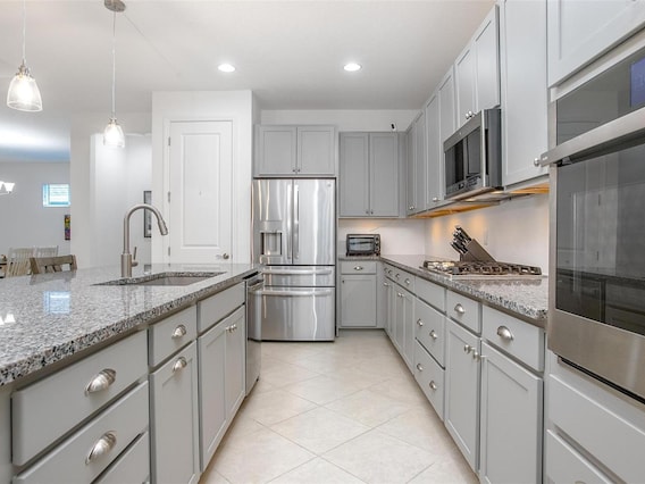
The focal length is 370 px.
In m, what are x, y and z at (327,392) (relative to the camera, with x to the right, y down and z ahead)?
(0.04, 1.09, 2.69)

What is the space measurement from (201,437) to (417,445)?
1.14 metres

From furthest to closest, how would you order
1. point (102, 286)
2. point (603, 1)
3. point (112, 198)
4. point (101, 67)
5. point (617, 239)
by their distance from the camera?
point (112, 198)
point (101, 67)
point (102, 286)
point (603, 1)
point (617, 239)

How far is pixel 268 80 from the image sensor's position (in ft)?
12.4

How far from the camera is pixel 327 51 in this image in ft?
10.4

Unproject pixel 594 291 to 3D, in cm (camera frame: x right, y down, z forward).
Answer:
(64, 12, 87)

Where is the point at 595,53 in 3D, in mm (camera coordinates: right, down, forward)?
(776, -534, 1049)

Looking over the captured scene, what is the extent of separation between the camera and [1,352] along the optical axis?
65 cm

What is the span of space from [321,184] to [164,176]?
1.76 m

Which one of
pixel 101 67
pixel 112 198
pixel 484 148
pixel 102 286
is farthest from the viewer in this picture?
pixel 112 198

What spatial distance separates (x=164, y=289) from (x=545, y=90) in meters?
1.78

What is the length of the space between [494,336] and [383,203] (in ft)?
10.5

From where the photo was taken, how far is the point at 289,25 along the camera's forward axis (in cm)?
278

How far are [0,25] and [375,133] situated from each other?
11.5 feet

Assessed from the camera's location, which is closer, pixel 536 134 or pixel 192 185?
pixel 536 134

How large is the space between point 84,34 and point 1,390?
3277 millimetres

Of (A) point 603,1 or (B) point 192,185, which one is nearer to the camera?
(A) point 603,1

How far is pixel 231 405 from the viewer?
6.71 feet

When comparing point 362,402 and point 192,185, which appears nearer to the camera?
point 362,402

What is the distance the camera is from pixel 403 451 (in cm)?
195

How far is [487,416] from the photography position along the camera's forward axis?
146 cm

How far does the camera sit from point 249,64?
11.3 feet

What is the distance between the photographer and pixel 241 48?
123 inches
